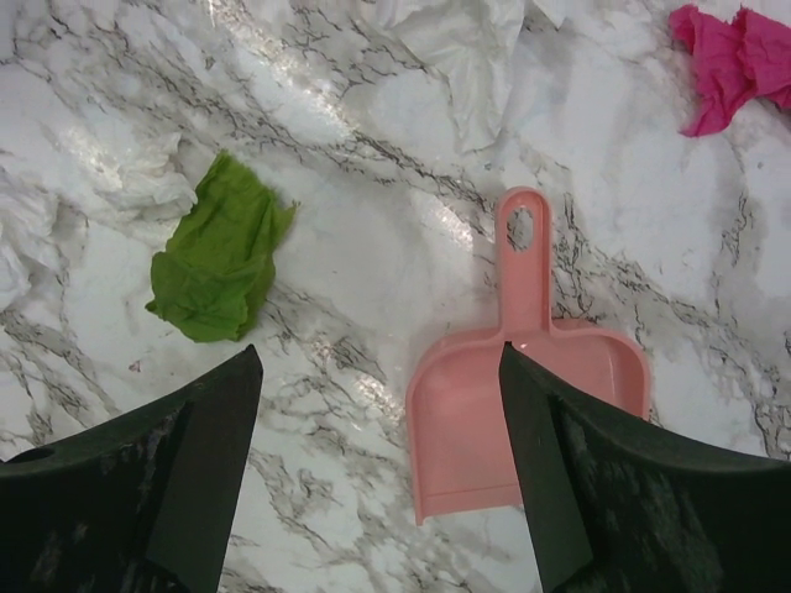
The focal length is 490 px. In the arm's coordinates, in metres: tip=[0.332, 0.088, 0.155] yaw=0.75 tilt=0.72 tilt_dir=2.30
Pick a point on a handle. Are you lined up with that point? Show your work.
Handle: pixel (525, 271)
Spot straight below the gripper: (384, 296)
Error right in the image: about 0.075 m
Error up in the image: about 0.018 m
Image right, in the arm's axes = (cos(yaw), sin(yaw)) = (cos(0.75), sin(0.75)) = (0.732, 0.682)
Image up, in the arm's axes = (-sin(yaw), cos(yaw)) = (-0.682, 0.732)
Move = error right * image right + error up * image up = 0.075 * (0.732, 0.682) + 0.018 * (-0.682, 0.732) = (0.043, 0.064) m
Goal = tip + move = (0.332, 0.088) + (0.043, 0.064) = (0.375, 0.152) m
Distance to move = sqrt(0.043^2 + 0.064^2) = 0.077 m
Lined up (within 0.02 m)? 0.077 >= 0.02, so no
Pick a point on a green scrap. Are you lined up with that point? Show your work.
Green scrap: pixel (213, 274)
Spot straight below the gripper: (384, 296)
Error right in the image: about -0.083 m
Error up in the image: about 0.019 m
Image right, in the arm's axes = (cos(yaw), sin(yaw)) = (cos(0.75), sin(0.75)) = (0.732, 0.682)
Image up, in the arm's axes = (-sin(yaw), cos(yaw)) = (-0.682, 0.732)
Move = error right * image right + error up * image up = -0.083 * (0.732, 0.682) + 0.019 * (-0.682, 0.732) = (-0.074, -0.043) m
Goal = tip + move = (0.332, 0.088) + (-0.074, -0.043) = (0.258, 0.045) m
Distance to move = sqrt((-0.074)^2 + (-0.043)^2) = 0.086 m
Lined up (within 0.02 m)? 0.086 >= 0.02, so no
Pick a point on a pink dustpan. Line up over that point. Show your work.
Pink dustpan: pixel (462, 457)
Spot straight below the gripper: (384, 296)
Error right in the image: about 0.048 m
Error up in the image: about -0.104 m
Image right, in the arm's axes = (cos(yaw), sin(yaw)) = (cos(0.75), sin(0.75)) = (0.732, 0.682)
Image up, in the arm's axes = (-sin(yaw), cos(yaw)) = (-0.682, 0.732)
Move = error right * image right + error up * image up = 0.048 * (0.732, 0.682) + (-0.104) * (-0.682, 0.732) = (0.106, -0.043) m
Goal = tip + move = (0.332, 0.088) + (0.106, -0.043) = (0.438, 0.045) m
Distance to move = sqrt(0.106^2 + (-0.043)^2) = 0.114 m
Lined up already (within 0.02 m)? 0.114 >= 0.02, so no
